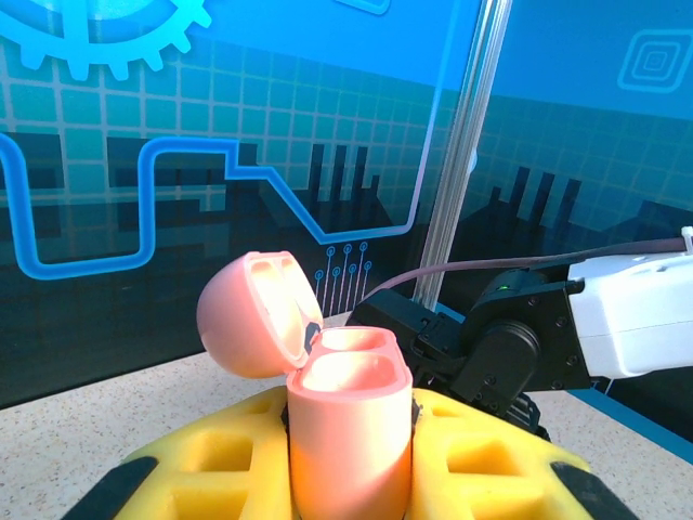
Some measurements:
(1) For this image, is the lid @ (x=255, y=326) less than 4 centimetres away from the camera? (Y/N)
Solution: N
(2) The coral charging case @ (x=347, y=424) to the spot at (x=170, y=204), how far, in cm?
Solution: Roughly 49.1 centimetres.
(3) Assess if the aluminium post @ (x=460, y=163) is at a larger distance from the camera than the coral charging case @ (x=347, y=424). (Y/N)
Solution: Y
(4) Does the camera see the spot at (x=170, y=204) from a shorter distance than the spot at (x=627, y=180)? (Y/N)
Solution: Y
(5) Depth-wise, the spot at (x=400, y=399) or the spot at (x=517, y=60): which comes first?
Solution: The spot at (x=400, y=399) is the nearer one.
